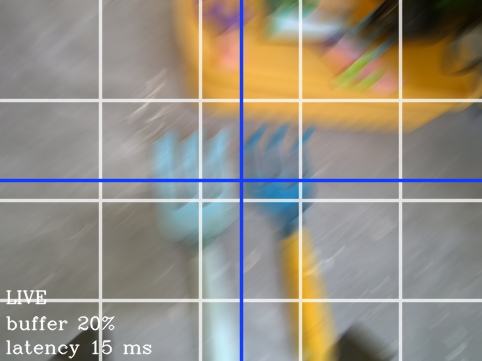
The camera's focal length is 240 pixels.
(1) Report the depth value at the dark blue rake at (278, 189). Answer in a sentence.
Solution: It's roughly 25.3 cm from the lens.
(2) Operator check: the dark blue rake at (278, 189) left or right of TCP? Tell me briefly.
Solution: Looks like right.
